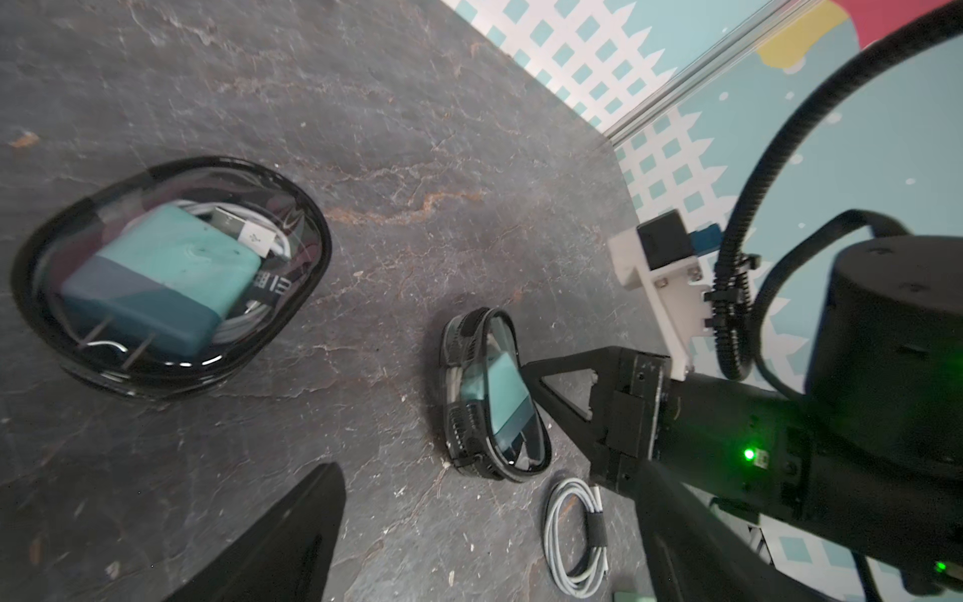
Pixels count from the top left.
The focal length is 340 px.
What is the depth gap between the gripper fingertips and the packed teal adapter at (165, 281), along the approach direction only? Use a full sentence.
The fingertips would draw even with the packed teal adapter at (165, 281) after a forward move of 2.0 in.
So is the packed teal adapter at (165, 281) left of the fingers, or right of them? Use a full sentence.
Relative to the end effector, the packed teal adapter at (165, 281) falls on the left.
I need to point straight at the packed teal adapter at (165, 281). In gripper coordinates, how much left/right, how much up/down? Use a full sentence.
The in-plane displacement from the gripper axis to the packed teal adapter at (165, 281) amounts to 4.7 in left and 1.4 in up.
